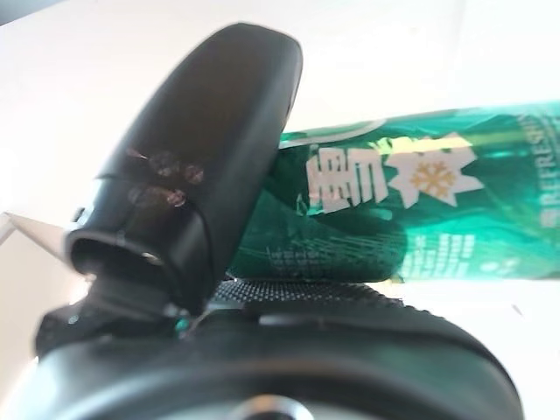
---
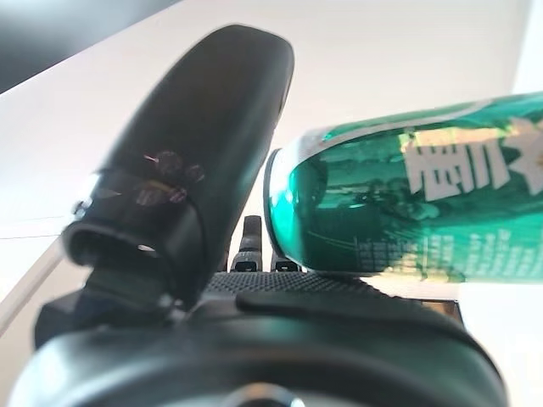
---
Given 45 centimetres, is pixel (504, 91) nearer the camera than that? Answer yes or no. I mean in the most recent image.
yes
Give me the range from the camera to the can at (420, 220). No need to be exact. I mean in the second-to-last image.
Close to 7 centimetres.
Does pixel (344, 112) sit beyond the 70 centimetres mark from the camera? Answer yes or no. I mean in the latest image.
no
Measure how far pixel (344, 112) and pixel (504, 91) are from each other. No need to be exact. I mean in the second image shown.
I'd say 13 centimetres.
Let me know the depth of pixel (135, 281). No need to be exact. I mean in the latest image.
Depth: 5 centimetres.
